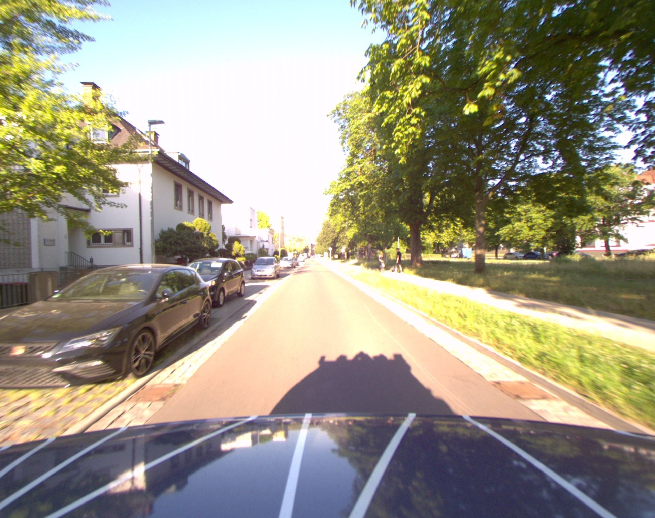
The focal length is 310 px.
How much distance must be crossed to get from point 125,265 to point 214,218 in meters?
13.0

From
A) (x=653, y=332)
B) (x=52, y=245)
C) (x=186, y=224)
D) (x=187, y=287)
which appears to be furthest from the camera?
(x=186, y=224)

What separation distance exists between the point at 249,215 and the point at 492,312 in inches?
1713

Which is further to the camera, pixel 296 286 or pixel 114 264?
pixel 114 264

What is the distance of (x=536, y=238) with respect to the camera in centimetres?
4318

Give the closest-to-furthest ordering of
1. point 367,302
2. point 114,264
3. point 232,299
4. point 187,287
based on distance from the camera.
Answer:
point 187,287
point 232,299
point 367,302
point 114,264

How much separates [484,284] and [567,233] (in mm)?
39205

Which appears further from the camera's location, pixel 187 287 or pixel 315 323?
pixel 315 323

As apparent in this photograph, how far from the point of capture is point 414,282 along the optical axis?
64.7 ft

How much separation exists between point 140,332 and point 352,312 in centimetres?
705

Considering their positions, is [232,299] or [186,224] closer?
[232,299]

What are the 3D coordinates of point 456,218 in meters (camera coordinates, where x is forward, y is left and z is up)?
(25.29, -10.16, 3.19)

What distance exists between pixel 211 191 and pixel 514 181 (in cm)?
2315

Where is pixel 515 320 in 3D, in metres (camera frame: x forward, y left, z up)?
(8.26, -4.80, -1.58)

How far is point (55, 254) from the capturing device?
15751 millimetres

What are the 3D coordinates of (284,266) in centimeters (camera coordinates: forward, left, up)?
(3921, 579, -99)

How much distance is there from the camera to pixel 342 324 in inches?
329

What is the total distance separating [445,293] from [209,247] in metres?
13.4

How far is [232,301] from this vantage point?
36.8ft

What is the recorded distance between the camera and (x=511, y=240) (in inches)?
1857

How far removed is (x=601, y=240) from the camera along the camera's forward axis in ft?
118

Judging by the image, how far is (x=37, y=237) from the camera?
48.2 ft

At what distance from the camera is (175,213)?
70.2 feet
